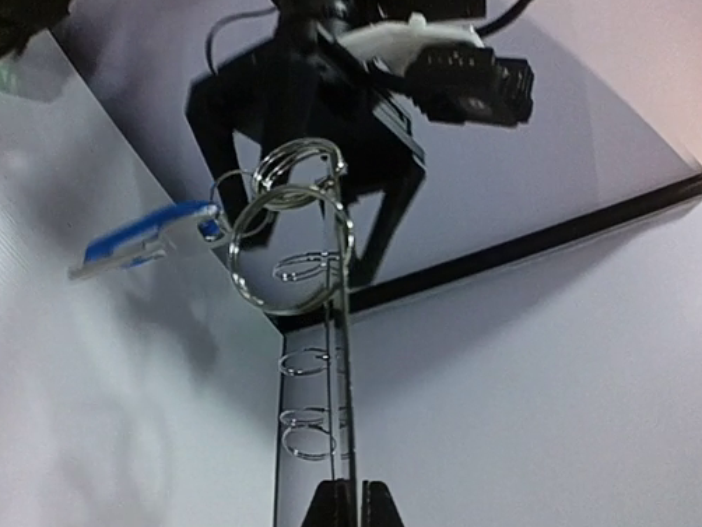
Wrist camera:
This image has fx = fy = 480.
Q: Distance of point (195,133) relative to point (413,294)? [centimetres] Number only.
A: 79.7
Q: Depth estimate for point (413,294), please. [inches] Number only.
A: 38.1
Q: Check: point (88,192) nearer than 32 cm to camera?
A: no
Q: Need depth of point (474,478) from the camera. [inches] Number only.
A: 25.3
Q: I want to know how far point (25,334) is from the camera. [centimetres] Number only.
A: 38.5
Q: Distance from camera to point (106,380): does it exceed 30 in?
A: no
